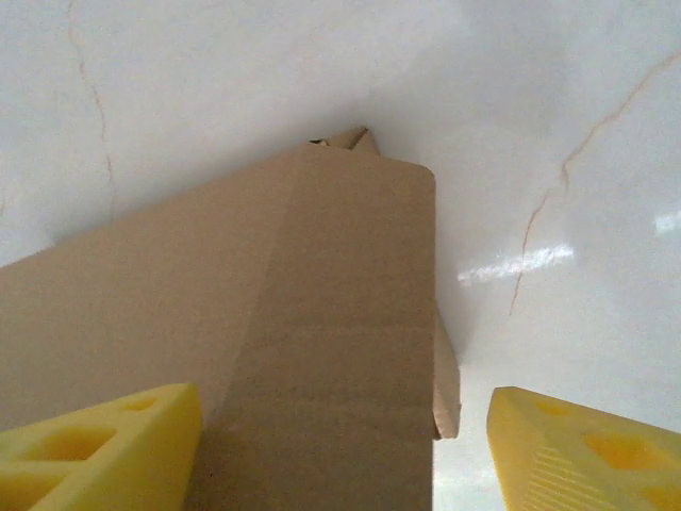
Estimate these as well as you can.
[request] Pixel (483,470) — depth?
Options: 54.9 centimeters | 98.6 centimeters | 30.5 centimeters | 17.0 centimeters
[reply] 30.5 centimeters
[request] Tell me the distance from the viewpoint to pixel (40,23).
Options: 15.8 centimeters | 10.8 centimeters | 23.1 centimeters | 7.4 centimeters
[reply] 23.1 centimeters
[request] What's the distance to pixel (147,443) from the camera position?
Options: 4.7 centimeters | 10.4 centimeters | 7.0 centimeters | 3.2 centimeters
[reply] 7.0 centimeters
[request] What depth would a depth sensor at the camera report for pixel (621,135)?
Options: 17.1 centimeters | 61.4 centimeters | 116.6 centimeters | 32.4 centimeters
[reply] 17.1 centimeters
[request] depth of pixel (527,329)
Options: 11.5 centimeters | 5.7 centimeters | 23.2 centimeters
[reply] 23.2 centimeters
[request] Report the depth value at pixel (171,35).
Options: 34.7 centimeters | 12.7 centimeters | 57.3 centimeters | 21.0 centimeters
[reply] 21.0 centimeters
[request] depth of pixel (669,269)
Options: 12.8 centimeters | 19.2 centimeters | 5.7 centimeters | 8.6 centimeters
[reply] 19.2 centimeters
